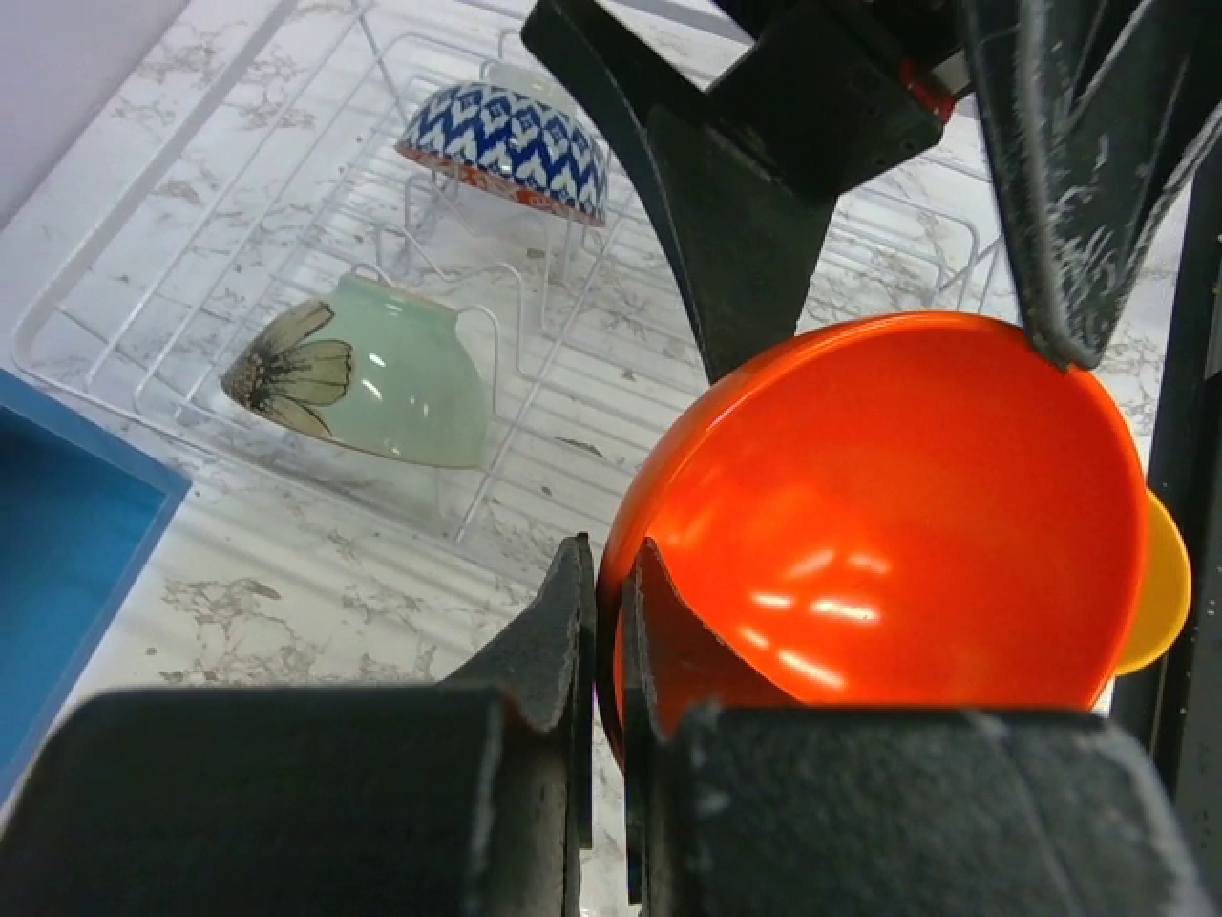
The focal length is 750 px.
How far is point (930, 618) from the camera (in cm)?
17.1
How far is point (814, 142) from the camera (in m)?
0.202
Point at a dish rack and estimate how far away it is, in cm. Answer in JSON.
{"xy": [587, 358], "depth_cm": 44.3}
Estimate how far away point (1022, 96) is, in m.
0.109
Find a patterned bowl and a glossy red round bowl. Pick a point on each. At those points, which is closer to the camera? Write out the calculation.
Patterned bowl: at (506, 134), depth ≈ 34.6 cm
Glossy red round bowl: at (898, 507), depth ≈ 16.9 cm
Comparison: 16.9 < 34.6
Closer to the camera: glossy red round bowl
